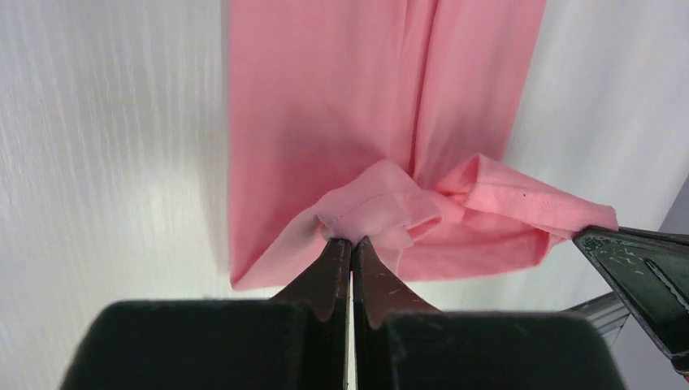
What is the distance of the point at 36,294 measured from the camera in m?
0.173

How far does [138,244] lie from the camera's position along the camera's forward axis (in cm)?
18.7

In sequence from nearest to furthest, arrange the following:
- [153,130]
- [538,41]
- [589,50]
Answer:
[153,130] → [538,41] → [589,50]

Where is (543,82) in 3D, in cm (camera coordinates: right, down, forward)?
(16.0, -9.3, 28.9)

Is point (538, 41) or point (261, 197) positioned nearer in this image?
point (261, 197)

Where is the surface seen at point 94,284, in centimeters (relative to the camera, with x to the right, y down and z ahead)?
(-13.6, 4.8, 18.4)

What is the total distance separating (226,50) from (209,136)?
0.043 meters

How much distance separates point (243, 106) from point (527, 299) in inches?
16.30

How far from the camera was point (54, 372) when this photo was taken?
19.3cm

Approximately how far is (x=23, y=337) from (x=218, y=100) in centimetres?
15.7

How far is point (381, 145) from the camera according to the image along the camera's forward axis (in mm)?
234

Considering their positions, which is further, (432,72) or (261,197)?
(432,72)

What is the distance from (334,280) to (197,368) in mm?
63

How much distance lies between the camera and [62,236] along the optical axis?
16.8 cm

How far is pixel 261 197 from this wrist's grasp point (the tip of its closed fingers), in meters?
0.082

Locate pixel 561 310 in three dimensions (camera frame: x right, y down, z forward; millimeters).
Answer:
(304, 167, 502)

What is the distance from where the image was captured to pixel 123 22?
147 mm

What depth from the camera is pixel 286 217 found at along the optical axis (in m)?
0.220

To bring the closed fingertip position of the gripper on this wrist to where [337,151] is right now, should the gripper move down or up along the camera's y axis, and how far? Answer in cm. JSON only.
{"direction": "up", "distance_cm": 4.6}

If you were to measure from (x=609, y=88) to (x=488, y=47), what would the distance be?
18.0 cm

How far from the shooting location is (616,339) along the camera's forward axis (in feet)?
2.292

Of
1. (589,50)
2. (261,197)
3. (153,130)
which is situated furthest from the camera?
(589,50)

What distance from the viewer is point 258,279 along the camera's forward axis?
8.58 inches

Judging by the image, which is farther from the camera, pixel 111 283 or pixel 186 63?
pixel 111 283

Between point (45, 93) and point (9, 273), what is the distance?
0.290ft

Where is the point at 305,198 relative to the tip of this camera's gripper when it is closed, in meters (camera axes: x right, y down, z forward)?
(-0.028, -0.017, 0.072)

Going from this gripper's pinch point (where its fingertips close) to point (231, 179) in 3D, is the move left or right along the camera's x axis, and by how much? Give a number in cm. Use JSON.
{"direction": "left", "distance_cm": 6.7}
